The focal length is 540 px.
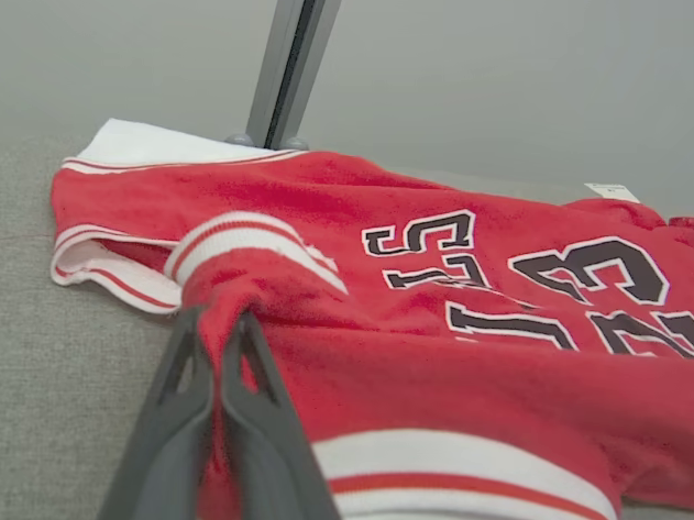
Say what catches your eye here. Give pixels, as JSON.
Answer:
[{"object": "jersey", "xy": [517, 347]}]

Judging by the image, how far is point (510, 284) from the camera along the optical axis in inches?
11.04

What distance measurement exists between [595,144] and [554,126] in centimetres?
8.5

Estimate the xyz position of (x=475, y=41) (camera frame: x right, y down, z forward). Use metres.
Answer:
(0.148, -0.259, 0.694)

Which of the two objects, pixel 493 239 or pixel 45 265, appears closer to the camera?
pixel 45 265

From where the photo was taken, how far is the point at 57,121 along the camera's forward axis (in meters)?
0.558

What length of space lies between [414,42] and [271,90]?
175 mm

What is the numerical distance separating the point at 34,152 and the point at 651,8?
0.752 m

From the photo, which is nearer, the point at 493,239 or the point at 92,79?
the point at 493,239

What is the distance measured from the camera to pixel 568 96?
78.9 cm

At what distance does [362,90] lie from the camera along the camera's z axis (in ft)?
2.251

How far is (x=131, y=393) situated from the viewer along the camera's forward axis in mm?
171

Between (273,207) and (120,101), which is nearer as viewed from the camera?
(273,207)

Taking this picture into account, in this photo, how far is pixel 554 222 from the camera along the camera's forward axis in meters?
0.327

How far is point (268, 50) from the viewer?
23.68 inches

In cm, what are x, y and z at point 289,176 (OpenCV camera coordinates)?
(-3.0, -4.5, 29.0)

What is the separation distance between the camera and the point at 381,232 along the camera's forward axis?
0.943 ft

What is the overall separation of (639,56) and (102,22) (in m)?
0.669
